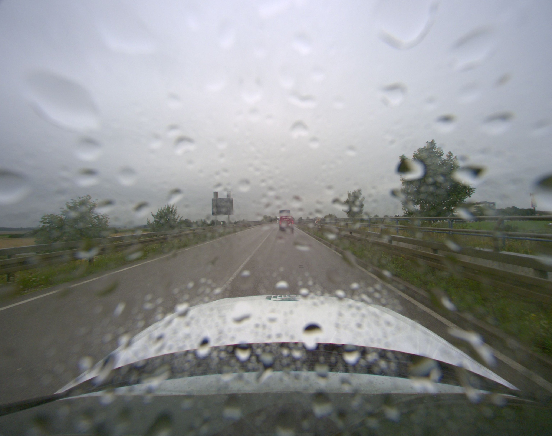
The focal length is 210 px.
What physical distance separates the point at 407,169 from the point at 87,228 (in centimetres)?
2049

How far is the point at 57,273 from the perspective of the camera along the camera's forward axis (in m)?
5.84

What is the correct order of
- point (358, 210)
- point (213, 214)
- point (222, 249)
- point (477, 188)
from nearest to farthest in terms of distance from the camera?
point (222, 249), point (477, 188), point (213, 214), point (358, 210)

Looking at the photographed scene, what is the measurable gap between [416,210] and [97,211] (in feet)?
70.2

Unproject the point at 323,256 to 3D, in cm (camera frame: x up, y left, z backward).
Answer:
(-155, -172, -810)

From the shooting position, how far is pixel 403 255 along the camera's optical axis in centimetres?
534

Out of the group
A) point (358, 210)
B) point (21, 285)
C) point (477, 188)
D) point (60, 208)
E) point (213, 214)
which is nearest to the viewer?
point (21, 285)

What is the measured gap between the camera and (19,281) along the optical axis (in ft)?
16.1

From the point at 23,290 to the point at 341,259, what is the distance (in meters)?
8.50

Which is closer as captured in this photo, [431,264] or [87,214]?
[431,264]

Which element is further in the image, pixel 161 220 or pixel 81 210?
pixel 161 220

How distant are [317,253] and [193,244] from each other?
322 inches

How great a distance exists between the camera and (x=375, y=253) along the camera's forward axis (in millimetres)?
6802

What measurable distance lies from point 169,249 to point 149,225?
1878 centimetres

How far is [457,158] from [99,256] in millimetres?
19890

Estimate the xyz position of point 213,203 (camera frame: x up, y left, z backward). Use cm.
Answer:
(183, 932, -2894)

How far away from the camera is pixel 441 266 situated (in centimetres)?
428

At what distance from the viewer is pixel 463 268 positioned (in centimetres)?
385

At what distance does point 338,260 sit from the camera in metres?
7.21

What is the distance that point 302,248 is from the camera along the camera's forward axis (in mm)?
10375

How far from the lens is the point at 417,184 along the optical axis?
14.1 meters

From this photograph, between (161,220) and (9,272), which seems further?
(161,220)

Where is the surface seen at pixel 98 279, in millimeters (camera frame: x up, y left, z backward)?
(-1570, 4577, -5201)
